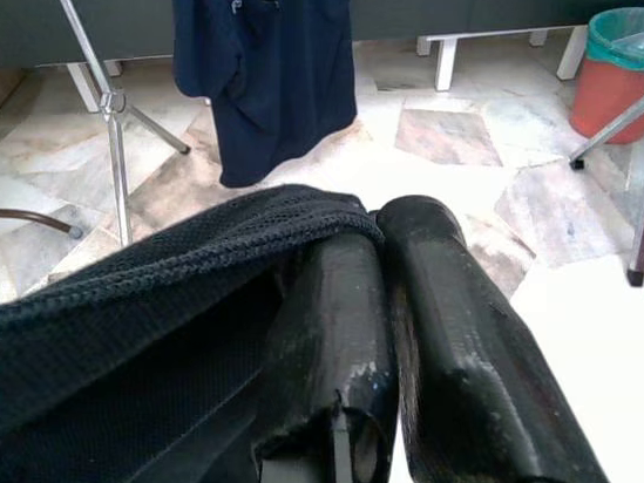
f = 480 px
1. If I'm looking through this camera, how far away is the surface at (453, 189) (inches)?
45.9 in
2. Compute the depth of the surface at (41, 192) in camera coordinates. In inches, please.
48.7 in
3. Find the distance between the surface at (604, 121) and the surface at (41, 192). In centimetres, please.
148.3 cm
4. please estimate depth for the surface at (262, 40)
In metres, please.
0.817 m
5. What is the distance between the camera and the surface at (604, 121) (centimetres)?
121.1 cm
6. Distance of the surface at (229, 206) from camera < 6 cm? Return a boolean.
false
